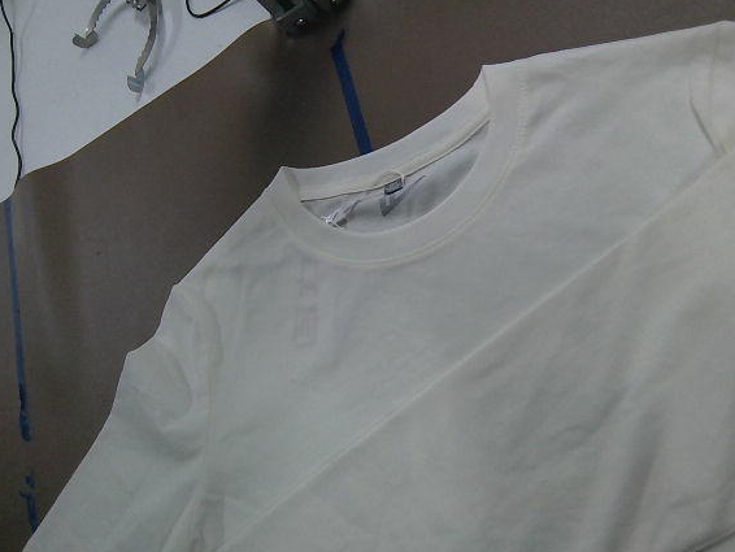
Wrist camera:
Less than 400 mm from the camera: is that where the spot at pixel (217, 103) is? (Y/N)

N

Less than 200 mm from the camera: is that where the spot at pixel (281, 226) is? (Y/N)

N

Less than 200 mm from the camera: is that where the spot at pixel (283, 421) is? (Y/N)

N

Less than 300 mm from the camera: is that where the spot at pixel (33, 368) is? (Y/N)

N

Less than 300 mm from the camera: is that where the spot at pixel (377, 31) is? (Y/N)

N

Less than 200 mm from the camera: is that where the spot at pixel (124, 427) is? (Y/N)

N

Not the pixel distance, the real one: how far is the spot at pixel (124, 427) from the spot at pixel (217, 103)?

283 mm

